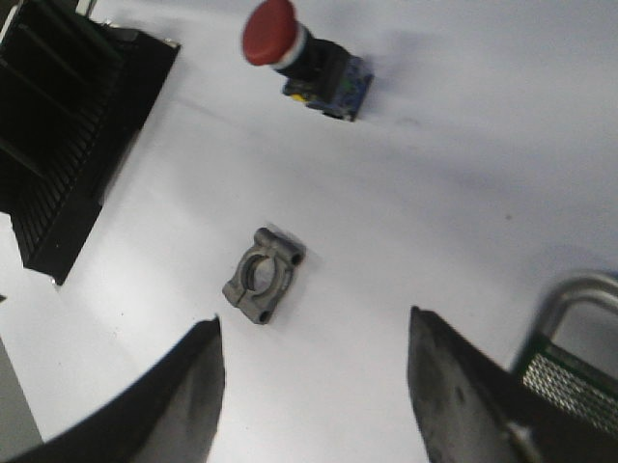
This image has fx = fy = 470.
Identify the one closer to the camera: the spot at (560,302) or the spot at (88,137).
the spot at (560,302)
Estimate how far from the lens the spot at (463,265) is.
approximately 229 mm
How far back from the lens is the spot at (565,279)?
approximately 194 mm
